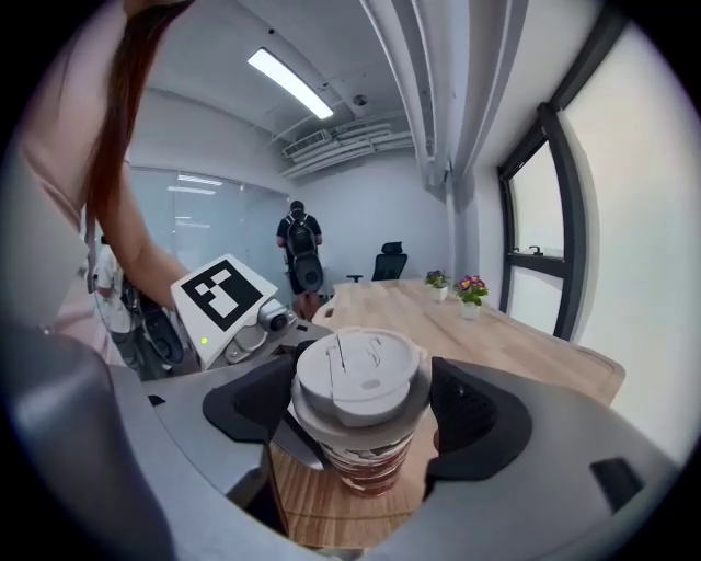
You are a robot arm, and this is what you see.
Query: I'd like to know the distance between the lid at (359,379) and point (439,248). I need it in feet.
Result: 10
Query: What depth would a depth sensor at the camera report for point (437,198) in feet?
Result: 8
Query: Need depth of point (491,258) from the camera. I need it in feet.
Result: 5
